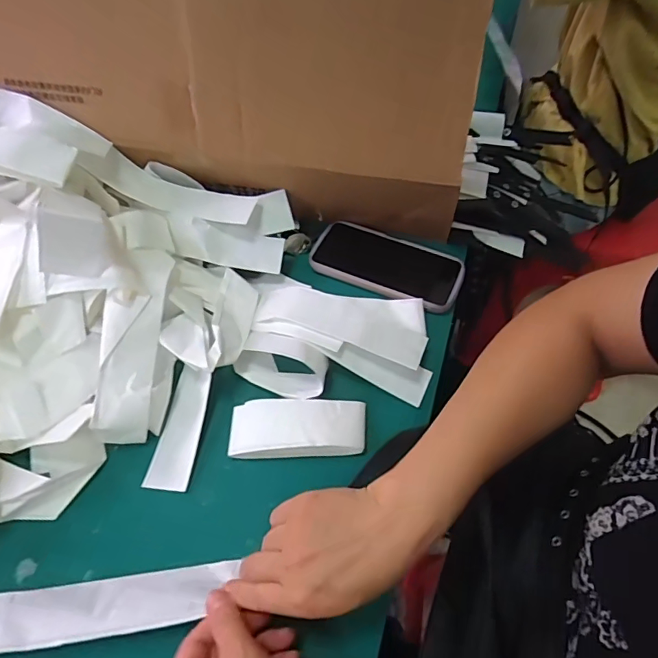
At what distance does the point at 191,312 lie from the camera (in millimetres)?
467

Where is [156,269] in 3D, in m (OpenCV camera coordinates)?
(-0.169, -0.059, 0.476)

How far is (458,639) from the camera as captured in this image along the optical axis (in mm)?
410

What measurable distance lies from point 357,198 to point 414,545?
1.217ft

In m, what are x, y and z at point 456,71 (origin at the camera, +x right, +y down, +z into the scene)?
(0.148, -0.294, 0.530)

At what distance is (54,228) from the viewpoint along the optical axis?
0.411m

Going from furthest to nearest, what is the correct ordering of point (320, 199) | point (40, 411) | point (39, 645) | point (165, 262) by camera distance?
1. point (320, 199)
2. point (165, 262)
3. point (40, 411)
4. point (39, 645)

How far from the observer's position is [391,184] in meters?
0.492

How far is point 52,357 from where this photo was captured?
0.435 meters

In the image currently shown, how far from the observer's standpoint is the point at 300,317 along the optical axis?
0.458 metres

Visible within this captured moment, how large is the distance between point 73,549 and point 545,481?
435 mm

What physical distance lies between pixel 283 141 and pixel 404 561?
1.365ft

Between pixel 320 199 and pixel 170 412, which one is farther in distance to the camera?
pixel 320 199

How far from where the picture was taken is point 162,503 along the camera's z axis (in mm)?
396

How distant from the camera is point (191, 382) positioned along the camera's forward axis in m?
0.446

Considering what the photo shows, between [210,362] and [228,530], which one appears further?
[210,362]

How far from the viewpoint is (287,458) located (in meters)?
0.414

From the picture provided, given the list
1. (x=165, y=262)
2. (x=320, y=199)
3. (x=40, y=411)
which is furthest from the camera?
(x=320, y=199)

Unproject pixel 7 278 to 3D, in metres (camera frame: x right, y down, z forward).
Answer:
(-0.287, -0.045, 0.441)

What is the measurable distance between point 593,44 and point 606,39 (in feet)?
0.252

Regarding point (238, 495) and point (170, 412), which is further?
point (170, 412)

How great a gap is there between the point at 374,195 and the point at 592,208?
53.7 cm

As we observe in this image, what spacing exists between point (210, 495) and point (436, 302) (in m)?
0.290
